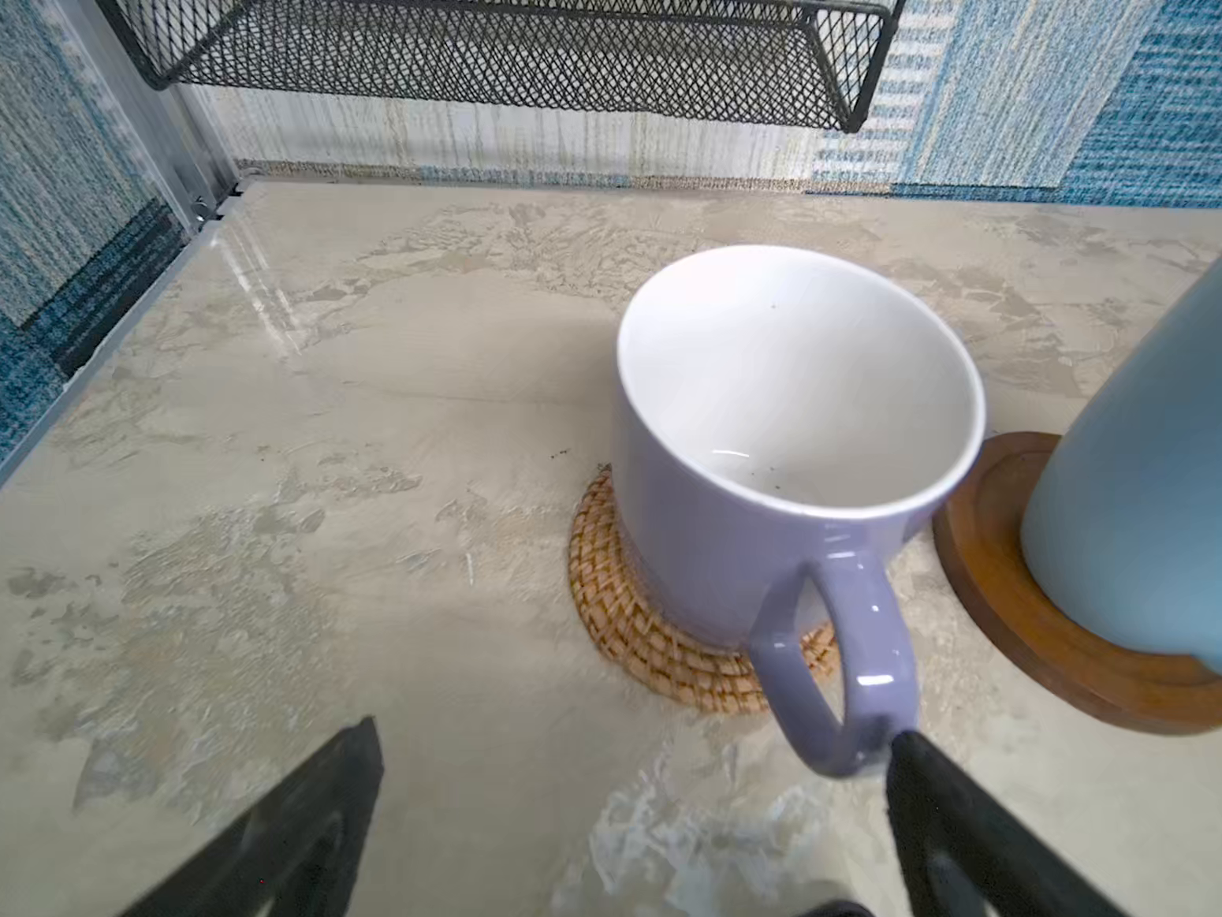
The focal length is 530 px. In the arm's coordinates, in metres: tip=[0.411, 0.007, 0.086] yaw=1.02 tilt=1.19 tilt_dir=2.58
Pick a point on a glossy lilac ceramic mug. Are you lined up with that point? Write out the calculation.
Glossy lilac ceramic mug: at (722, 525)
Where the gripper would land if it went straight down: (619, 832)
Offset right in the image ≈ 0.020 m
Offset up in the image ≈ 0.038 m
Image right, in the arm's axes = (cos(yaw), sin(yaw)) = (cos(1.02), sin(1.02)) = (0.523, 0.852)
Image up, in the arm's axes = (-sin(yaw), cos(yaw)) = (-0.852, 0.523)
Move = offset right × image right + offset up × image up = 0.020 × (0.523, 0.852) + 0.038 × (-0.852, 0.523) = (-0.022, 0.037) m
Goal = tip + move = (0.411, 0.007) + (-0.022, 0.037) = (0.389, 0.044) m
Length of the move = √((-0.022)² + 0.037²) = 0.043 m
Lined up (within 0.02 m)? 0.043 ≥ 0.02, so no
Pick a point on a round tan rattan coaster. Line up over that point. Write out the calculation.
Round tan rattan coaster: at (642, 647)
Where the gripper would land if it went straight down: (619, 832)
Offset right in the image ≈ 0.007 m
Offset up in the image ≈ 0.046 m
Image right, in the arm's axes = (cos(yaw), sin(yaw)) = (cos(1.02), sin(1.02)) = (0.523, 0.852)
Image up, in the arm's axes = (-sin(yaw), cos(yaw)) = (-0.852, 0.523)
Move = offset right × image right + offset up × image up = 0.007 × (0.523, 0.852) + 0.046 × (-0.852, 0.523) = (-0.036, 0.030) m
Goal = tip + move = (0.411, 0.007) + (-0.036, 0.030) = (0.375, 0.037) m
Length of the move = √((-0.036)² + 0.030²) = 0.047 m
Already lined up (within 0.02 m)? 0.047 ≥ 0.02, so no
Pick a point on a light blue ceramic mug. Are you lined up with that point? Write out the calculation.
Light blue ceramic mug: at (1215, 507)
Where the gripper would land if it went straight down: (619, 832)
Offset right in the image ≈ 0.143 m
Offset up in the image ≈ 0.050 m
Image right, in the arm's axes = (cos(yaw), sin(yaw)) = (cos(1.02), sin(1.02)) = (0.523, 0.852)
Image up, in the arm's axes = (-sin(yaw), cos(yaw)) = (-0.852, 0.523)
Move = offset right × image right + offset up × image up = 0.143 × (0.523, 0.852) + 0.050 × (-0.852, 0.523) = (0.032, 0.148) m
Goal = tip + move = (0.411, 0.007) + (0.032, 0.148) = (0.443, 0.155) m
Length of the move = √(0.032² + 0.148²) = 0.151 m
Lined up (within 0.02 m)? 0.151 ≥ 0.02, so no
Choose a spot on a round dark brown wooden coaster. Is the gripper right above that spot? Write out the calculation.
Round dark brown wooden coaster: at (1052, 647)
Where the gripper would land if it went straight down: (619, 832)
Offset right in the image ≈ 0.142 m
Offset up in the image ≈ 0.045 m
Image right, in the arm's axes = (cos(yaw), sin(yaw)) = (cos(1.02), sin(1.02)) = (0.523, 0.852)
Image up, in the arm's axes = (-sin(yaw), cos(yaw)) = (-0.852, 0.523)
Move = offset right × image right + offset up × image up = 0.142 × (0.523, 0.852) + 0.045 × (-0.852, 0.523) = (0.036, 0.145) m
Goal = tip + move = (0.411, 0.007) + (0.036, 0.145) = (0.447, 0.152) m
Length of the move = √(0.036² + 0.145²) = 0.149 m
Lined up (within 0.02 m)? 0.149 ≥ 0.02, so no
